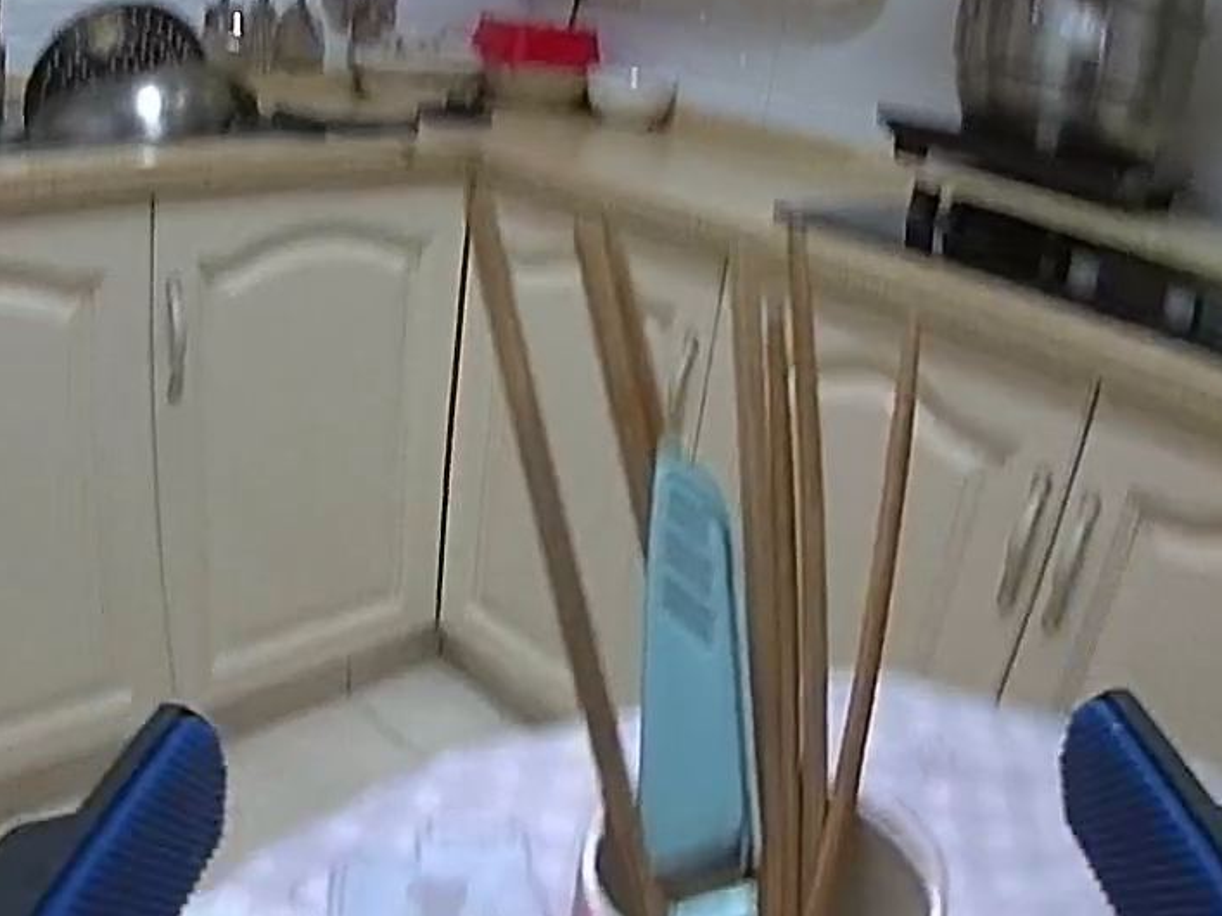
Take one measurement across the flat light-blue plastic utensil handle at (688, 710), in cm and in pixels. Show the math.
True size ≈ 2.5 cm
Edges: (642, 712), (751, 708)
Size in pixels = √((751 − 642)² + (712 − 708)²) = 109 px
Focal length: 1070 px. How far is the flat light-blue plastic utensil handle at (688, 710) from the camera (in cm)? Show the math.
Depth = focal length × true size ÷ size in pixels = 1070 × 2.5 ÷ 109 = 24.5 cm
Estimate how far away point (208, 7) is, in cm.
151.0
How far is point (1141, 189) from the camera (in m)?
0.98
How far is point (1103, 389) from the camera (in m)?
0.83
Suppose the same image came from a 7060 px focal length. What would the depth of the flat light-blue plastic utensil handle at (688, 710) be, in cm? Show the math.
Depth = focal length × true size ÷ size in pixels = 7060 × 2.5 ÷ 109 = 161.9 cm
